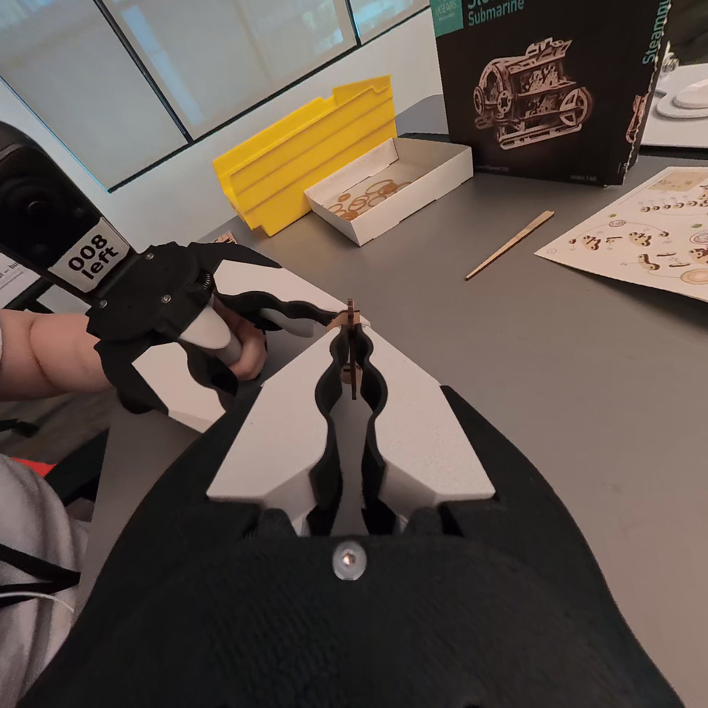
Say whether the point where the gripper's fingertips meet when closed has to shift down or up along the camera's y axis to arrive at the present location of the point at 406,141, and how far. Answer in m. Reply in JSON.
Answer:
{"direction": "up", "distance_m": 0.308}

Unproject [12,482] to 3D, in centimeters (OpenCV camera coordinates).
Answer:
(-27.6, 10.4, 24.1)

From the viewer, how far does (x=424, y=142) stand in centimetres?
41.6

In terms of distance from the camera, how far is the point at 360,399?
219mm

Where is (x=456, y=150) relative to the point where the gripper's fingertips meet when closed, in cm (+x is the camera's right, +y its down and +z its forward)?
(13.0, -24.2, 21.9)

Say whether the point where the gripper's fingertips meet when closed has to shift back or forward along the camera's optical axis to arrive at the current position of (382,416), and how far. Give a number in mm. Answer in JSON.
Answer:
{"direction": "back", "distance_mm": 69}

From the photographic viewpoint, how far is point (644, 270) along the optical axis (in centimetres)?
19.2

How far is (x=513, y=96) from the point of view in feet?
0.915

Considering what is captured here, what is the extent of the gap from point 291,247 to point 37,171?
32.2cm

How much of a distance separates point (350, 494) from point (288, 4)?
10.473 feet

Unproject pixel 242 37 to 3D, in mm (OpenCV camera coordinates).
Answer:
(-773, -2191, 2058)

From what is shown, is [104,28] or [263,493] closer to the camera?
[263,493]

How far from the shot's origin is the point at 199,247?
194 millimetres

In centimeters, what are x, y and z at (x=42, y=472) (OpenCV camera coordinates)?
(-139.4, 53.2, 132.8)

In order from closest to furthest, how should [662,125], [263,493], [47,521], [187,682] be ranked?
[187,682]
[263,493]
[47,521]
[662,125]

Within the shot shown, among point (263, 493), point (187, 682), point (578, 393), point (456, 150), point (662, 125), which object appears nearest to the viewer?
point (187, 682)

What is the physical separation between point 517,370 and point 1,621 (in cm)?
35.4

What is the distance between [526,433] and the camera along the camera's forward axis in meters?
0.164

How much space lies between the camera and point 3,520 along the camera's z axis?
21.8cm

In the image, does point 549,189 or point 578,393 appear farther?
point 549,189

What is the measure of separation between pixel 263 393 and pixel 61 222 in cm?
14.5

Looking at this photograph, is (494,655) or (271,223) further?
(271,223)

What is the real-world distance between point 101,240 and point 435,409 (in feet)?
0.660

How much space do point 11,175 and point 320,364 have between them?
146mm

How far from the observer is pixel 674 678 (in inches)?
3.93

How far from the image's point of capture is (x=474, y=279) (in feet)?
0.836

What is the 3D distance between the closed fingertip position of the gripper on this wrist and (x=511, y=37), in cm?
30.4
